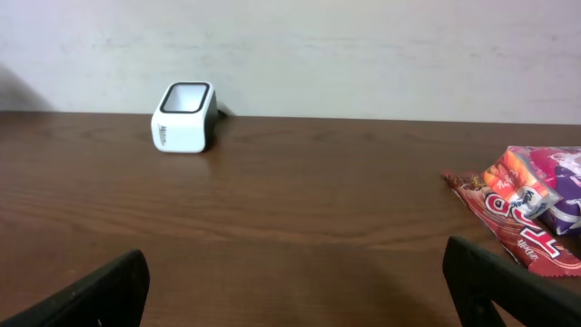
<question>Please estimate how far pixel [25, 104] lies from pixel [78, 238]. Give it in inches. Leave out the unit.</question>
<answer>20</answer>
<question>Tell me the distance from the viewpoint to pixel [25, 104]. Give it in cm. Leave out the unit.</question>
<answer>65</answer>
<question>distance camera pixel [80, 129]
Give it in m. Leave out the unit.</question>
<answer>0.57</answer>
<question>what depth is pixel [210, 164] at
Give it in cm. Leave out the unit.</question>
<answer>46</answer>
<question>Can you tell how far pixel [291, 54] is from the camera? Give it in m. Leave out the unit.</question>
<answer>0.54</answer>
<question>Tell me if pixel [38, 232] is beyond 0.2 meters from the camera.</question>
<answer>yes</answer>
